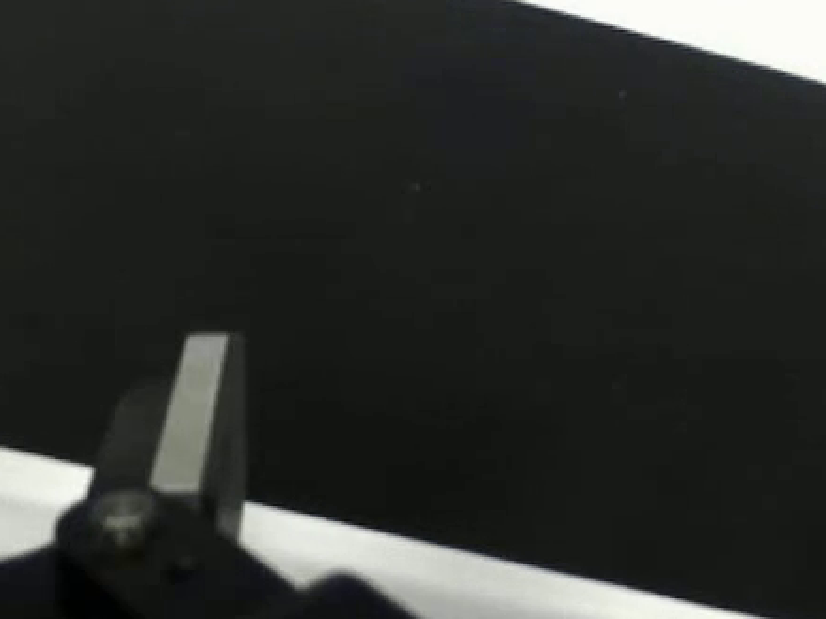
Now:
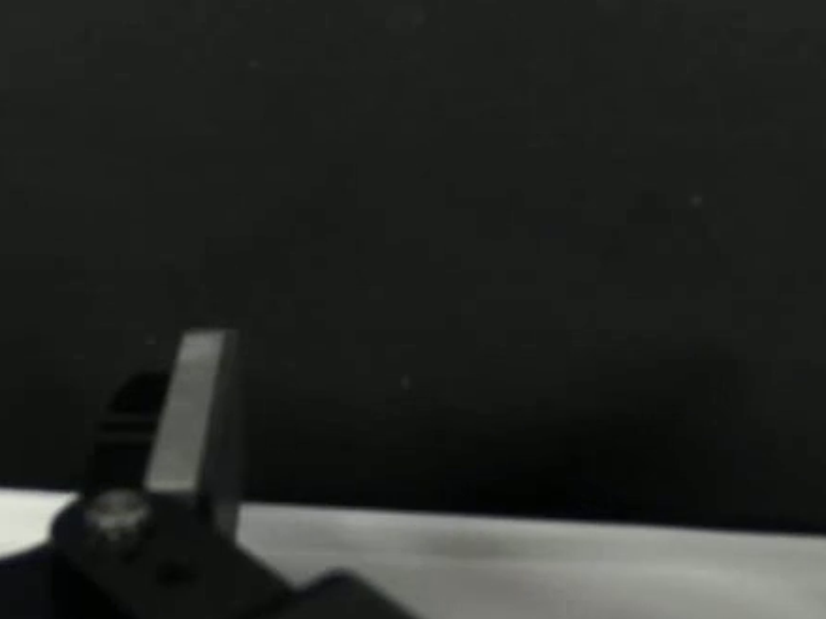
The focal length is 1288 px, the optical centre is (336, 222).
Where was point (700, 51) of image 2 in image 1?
[629, 268]
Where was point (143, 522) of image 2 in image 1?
on the gripper
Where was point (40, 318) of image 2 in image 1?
[67, 431]
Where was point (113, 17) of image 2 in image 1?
[166, 189]
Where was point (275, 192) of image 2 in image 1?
[278, 345]
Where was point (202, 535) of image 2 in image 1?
on the gripper
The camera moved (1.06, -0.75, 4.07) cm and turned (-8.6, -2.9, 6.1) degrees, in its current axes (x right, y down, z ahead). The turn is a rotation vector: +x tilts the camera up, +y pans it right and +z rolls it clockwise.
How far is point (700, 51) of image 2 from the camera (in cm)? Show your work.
In image 1: (629, 268)
Lens distortion: small
Without the rotation = (629, 268) rotated by (8.6, 2.9, -6.1) degrees = (694, 38)
Shift in y = 38 - 51 = -13 px
Pixels from centre = 38 - 222 = -184 px
Depth = (focal length * move down - pixels from centre * move ahead) / shift = (1288 * (-0.75) - (-184) * 4.07) / (-13) = (-966 - (-748.88)) / (-13) = -217.12 / (-13) = 16.7 cm
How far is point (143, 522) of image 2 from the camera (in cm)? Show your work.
In image 1: it moves with the camera, so can't triangulate
Depth by eye: about 11.1 cm
